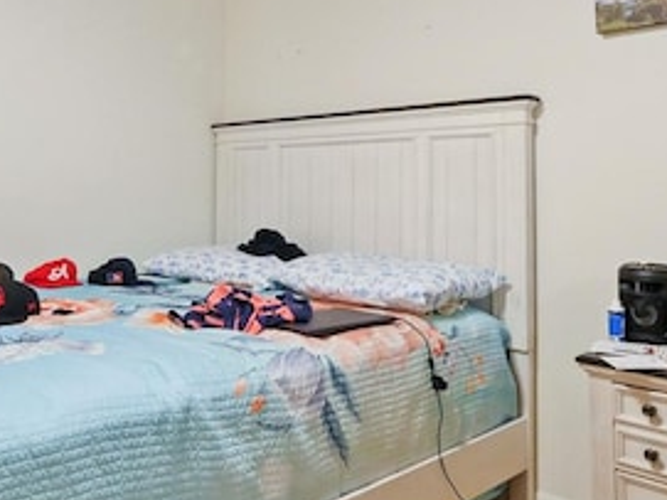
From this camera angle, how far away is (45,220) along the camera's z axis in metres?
2.90

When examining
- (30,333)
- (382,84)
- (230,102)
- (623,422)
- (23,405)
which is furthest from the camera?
(230,102)

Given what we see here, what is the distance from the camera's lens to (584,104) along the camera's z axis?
102 inches

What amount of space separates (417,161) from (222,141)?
120cm

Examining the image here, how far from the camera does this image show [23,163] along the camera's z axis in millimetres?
2804

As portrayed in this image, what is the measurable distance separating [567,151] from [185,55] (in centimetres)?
194

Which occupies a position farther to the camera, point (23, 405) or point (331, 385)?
point (331, 385)

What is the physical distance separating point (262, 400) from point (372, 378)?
427 mm

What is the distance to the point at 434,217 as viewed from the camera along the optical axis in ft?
9.31

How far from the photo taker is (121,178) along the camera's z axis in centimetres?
322

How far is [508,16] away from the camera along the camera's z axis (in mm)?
2727

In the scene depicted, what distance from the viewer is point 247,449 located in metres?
1.52

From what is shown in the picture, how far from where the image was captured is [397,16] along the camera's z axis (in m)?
3.03

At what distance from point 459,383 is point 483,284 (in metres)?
0.44

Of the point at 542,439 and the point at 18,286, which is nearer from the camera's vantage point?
the point at 18,286

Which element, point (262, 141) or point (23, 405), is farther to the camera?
point (262, 141)

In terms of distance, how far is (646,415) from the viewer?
2079 millimetres

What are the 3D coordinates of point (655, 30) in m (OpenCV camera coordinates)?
(1.00, -0.71, 2.45)

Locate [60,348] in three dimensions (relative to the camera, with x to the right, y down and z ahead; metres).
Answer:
(-0.66, 0.24, 1.56)

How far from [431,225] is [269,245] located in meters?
0.70

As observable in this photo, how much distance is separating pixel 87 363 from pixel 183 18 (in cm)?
255

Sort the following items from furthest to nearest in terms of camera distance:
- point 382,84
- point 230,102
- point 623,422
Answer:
point 230,102 > point 382,84 > point 623,422

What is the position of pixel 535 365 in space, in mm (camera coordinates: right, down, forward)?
(691, 414, 2676)
